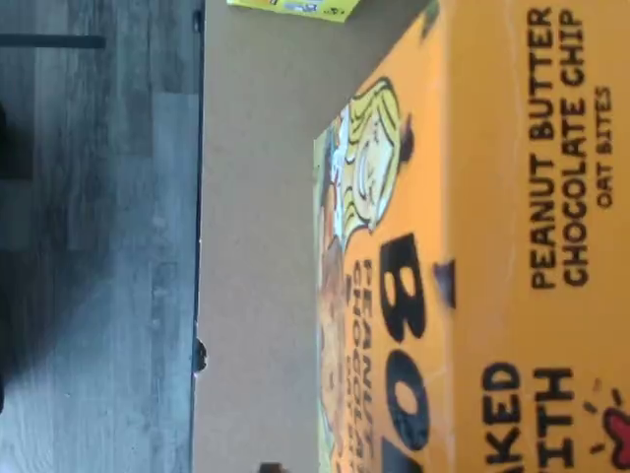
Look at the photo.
Q: Say the depth of the orange box at (472, 255).
A: The distance from the camera to the orange box at (472, 255) is 9.7 centimeters.
Q: camera to pixel (193, 420) longer than camera to pixel (340, 280)?
A: Yep
Q: Which one is deeper in the image, pixel (432, 44) or pixel (163, 304)?
A: Ranking pixel (163, 304) and pixel (432, 44) by depth, the farther comes out as pixel (163, 304).
Q: What's the camera depth reading for pixel (289, 79)?
A: Measured from the camera, pixel (289, 79) is 24.5 centimeters away.
Q: Could you estimate how far pixel (30, 348) is from the camera?
A: The camera is separated from pixel (30, 348) by 90.3 centimeters.
